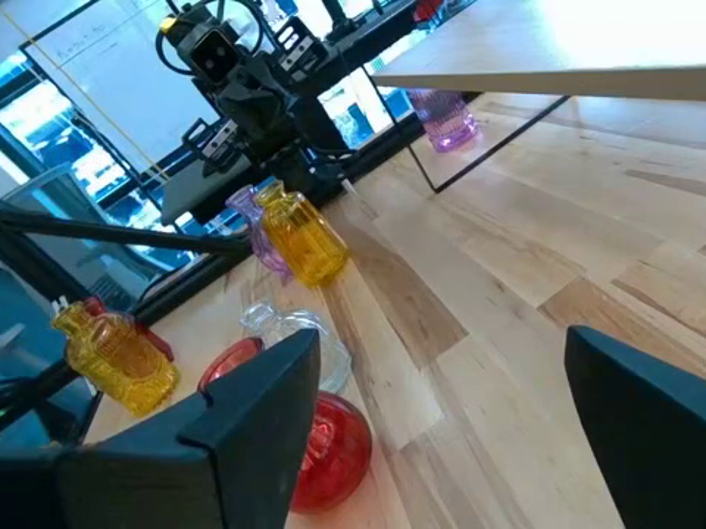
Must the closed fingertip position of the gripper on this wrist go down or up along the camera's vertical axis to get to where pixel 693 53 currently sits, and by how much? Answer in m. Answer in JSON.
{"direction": "up", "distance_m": 0.086}

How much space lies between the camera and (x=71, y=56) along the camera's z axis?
10.097 ft

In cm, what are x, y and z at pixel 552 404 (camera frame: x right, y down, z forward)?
(10.7, 7.5, 24.6)

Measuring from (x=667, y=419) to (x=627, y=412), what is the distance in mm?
10

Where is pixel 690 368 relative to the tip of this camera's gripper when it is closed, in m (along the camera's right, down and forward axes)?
(0.143, 0.032, 0.108)

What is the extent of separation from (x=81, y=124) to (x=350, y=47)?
9.266ft

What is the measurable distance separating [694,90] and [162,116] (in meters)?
3.515

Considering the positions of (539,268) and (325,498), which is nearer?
(325,498)

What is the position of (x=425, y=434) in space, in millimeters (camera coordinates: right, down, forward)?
(44, 102, 282)

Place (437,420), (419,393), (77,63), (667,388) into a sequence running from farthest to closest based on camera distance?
1. (77,63)
2. (419,393)
3. (437,420)
4. (667,388)

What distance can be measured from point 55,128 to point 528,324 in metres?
3.743

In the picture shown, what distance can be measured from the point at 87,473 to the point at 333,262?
0.480 m

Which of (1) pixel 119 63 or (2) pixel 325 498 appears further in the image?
(1) pixel 119 63

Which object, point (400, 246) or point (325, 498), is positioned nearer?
point (325, 498)

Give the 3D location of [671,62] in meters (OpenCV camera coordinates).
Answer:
(0.103, -0.065, 0.143)

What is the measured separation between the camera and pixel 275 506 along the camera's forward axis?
8.0cm

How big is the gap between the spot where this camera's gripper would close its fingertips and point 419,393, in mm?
216

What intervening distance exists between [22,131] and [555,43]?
3870 millimetres

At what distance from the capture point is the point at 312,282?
0.526 m

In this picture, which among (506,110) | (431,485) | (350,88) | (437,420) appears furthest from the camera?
(350,88)

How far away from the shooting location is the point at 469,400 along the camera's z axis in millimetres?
282

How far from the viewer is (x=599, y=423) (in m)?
0.086

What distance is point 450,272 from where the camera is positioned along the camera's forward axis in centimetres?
39.9

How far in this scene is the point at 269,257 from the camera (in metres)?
0.577

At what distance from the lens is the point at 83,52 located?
3.068 m

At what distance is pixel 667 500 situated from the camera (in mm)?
68

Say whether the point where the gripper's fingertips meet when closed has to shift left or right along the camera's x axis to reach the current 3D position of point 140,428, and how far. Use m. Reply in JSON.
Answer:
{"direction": "left", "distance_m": 0.050}
